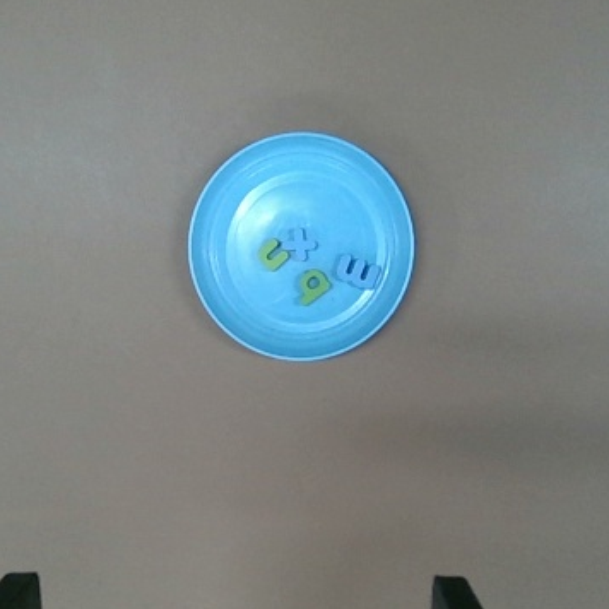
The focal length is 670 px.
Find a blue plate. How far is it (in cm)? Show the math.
Pixel: (300, 235)
Edges: (301, 134), (301, 360)
Size in pixels = 360 - 134 = 226 px
True size ≈ 19.9 cm
Depth = focal length · true size / size in pixels = 670 · 19.9 / 226 = 59.0 cm
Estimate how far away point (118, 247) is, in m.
0.62
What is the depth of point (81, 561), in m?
0.68
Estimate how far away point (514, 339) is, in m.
0.62
